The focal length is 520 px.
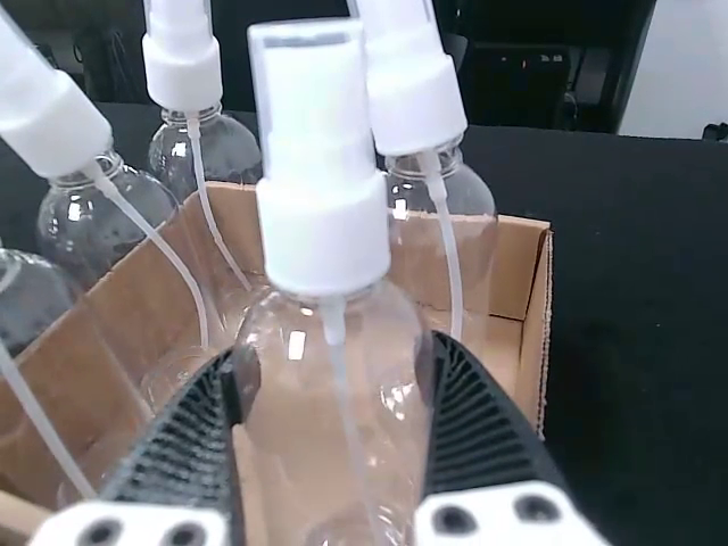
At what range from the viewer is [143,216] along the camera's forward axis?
6.16 inches

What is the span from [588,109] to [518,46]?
0.436 metres

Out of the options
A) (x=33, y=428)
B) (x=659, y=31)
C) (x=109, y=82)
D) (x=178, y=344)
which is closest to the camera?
(x=33, y=428)

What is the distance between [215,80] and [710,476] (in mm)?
202

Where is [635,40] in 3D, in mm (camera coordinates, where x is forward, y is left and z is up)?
(1724, -923, 758)

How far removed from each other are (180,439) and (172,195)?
0.098 meters

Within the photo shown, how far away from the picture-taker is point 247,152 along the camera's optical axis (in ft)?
0.594

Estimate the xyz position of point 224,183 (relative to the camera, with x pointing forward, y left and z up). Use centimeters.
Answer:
(18.0, 4.6, 2.9)

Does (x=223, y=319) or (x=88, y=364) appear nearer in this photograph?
(x=88, y=364)

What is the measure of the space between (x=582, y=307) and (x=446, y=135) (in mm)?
145

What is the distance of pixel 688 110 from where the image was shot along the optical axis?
168.1 cm

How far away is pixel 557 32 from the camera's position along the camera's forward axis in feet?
5.678

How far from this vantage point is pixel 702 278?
0.780 ft

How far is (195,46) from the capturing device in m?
0.146

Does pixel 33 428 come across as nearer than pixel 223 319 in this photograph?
Yes

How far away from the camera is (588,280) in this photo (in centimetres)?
24.2

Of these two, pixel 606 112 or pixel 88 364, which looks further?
pixel 606 112

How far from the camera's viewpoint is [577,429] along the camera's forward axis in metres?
0.185

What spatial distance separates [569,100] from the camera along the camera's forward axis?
6.260ft

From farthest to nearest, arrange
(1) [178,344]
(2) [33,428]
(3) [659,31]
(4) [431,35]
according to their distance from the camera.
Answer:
(3) [659,31], (1) [178,344], (2) [33,428], (4) [431,35]

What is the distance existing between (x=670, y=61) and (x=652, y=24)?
133 mm

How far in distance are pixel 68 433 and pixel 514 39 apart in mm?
1879

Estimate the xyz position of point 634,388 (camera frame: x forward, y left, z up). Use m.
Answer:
(0.196, -0.104, -0.045)
